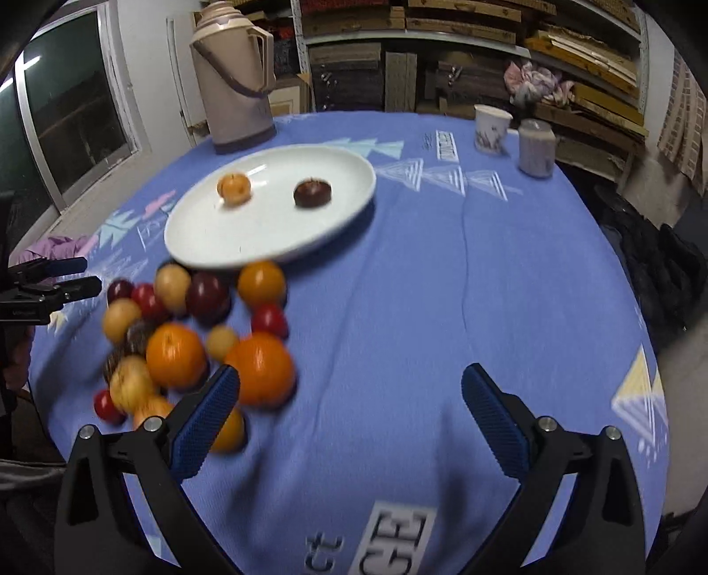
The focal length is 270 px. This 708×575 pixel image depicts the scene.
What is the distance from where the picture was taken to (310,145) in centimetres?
35.8

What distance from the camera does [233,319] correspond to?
211 millimetres

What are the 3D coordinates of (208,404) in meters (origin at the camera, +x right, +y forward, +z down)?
(-0.049, 0.080, 0.039)

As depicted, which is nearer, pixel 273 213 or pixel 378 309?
pixel 378 309

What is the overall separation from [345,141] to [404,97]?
3.368ft

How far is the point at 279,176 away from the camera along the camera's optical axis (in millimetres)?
358

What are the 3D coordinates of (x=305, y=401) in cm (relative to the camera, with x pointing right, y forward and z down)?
(-2.8, 16.3, 7.1)

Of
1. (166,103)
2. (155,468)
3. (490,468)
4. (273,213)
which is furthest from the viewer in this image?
(166,103)

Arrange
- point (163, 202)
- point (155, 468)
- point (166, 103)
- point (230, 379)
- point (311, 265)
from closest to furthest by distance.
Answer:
point (155, 468) → point (230, 379) → point (311, 265) → point (163, 202) → point (166, 103)

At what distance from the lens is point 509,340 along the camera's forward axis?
0.577ft

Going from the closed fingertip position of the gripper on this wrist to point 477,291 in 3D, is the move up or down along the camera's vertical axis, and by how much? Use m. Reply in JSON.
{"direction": "up", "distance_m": 0.036}

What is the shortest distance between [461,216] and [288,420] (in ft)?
0.860

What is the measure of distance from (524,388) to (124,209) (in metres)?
0.679

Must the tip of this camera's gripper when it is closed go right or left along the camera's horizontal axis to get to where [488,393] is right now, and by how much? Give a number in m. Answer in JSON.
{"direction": "right", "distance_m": 0.049}

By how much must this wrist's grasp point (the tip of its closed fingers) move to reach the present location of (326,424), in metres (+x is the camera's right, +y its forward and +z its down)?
(-0.015, 0.023, 0.045)

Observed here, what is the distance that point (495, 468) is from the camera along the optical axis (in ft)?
0.393

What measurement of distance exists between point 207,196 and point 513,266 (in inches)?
15.29

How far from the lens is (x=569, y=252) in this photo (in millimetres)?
227

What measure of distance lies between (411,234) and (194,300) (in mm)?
209

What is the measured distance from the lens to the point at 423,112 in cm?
114.5

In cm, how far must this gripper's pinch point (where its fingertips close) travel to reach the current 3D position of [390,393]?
5.0

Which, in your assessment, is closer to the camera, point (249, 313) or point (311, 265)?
point (249, 313)

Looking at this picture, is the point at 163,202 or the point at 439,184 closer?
the point at 439,184

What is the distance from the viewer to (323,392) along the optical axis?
16.7cm

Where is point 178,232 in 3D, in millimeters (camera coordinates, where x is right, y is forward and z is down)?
(-202, 272, -70)

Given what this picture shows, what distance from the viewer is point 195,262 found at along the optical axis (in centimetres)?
20.9

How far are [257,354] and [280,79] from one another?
1.567 metres
